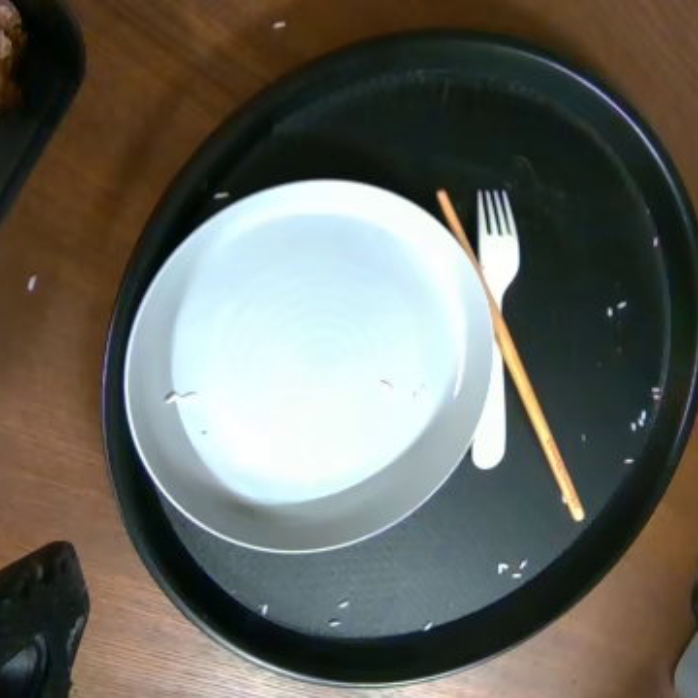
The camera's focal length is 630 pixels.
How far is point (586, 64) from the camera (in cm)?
35.4
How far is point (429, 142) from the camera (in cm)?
32.3
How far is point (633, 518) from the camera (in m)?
0.43
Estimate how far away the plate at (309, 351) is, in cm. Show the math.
Actual span ≈ 19.0 cm
Opposite edges: (308, 183), (308, 551)
Span in pixels = 551 - 183 = 368 px
Distance from the camera = focal length × actual span / span in pixels = 630 × 19.0 / 368 = 32.5 cm
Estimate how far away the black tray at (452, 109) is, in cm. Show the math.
Actual span ≈ 35.2 cm
Opposite edges: (242, 651), (566, 67)
Span in pixels = √((566 - 242)² + (651 - 67)²) = 668 px
Distance from the camera = focal length × actual span / span in pixels = 630 × 35.2 / 668 = 33.2 cm
